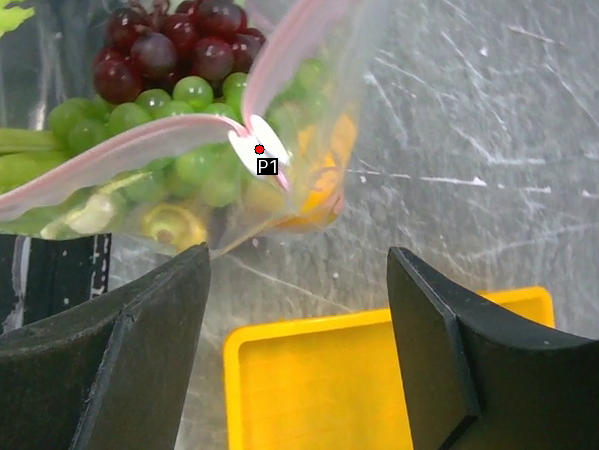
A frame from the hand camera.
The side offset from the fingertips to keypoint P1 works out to 1 cm left.
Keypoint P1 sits 12 cm from the camera.
